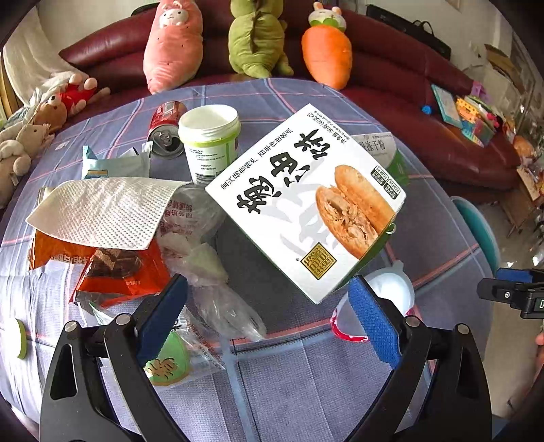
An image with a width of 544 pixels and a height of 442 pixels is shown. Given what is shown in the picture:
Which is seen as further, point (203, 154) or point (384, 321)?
point (203, 154)

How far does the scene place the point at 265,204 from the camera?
12.3cm

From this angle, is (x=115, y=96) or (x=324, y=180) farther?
(x=115, y=96)

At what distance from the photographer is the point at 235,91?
42.1 cm

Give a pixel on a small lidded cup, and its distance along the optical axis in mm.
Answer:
(390, 289), 141 mm

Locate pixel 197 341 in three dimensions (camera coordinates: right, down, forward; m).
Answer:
(-0.049, 0.086, 0.126)

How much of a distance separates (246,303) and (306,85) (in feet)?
1.831

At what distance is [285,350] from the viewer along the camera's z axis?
13.4 cm

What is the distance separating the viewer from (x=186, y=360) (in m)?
0.099

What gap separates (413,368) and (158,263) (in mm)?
143

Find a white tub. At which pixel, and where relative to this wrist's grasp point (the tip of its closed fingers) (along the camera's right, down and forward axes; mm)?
(211, 143), offset (-43, -96, 23)

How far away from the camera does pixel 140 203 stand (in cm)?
13.3

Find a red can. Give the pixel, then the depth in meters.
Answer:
(165,127), 0.221 meters

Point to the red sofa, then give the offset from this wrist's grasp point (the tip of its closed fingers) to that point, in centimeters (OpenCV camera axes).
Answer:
[408,85], offset (83.2, -83.0, 68.1)

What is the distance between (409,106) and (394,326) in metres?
1.158

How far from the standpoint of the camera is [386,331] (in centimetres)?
6.4

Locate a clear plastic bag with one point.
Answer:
[217, 289]

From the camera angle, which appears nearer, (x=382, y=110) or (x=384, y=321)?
(x=384, y=321)

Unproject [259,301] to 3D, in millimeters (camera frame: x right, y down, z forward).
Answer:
(-5, 63, 157)

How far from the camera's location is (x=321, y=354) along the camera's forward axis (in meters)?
0.132

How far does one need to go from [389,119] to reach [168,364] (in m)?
0.814

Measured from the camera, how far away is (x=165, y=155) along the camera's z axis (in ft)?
0.823

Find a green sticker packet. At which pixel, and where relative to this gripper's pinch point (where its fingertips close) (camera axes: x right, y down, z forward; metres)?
[167,364], offset (-0.058, 0.050, -0.039)
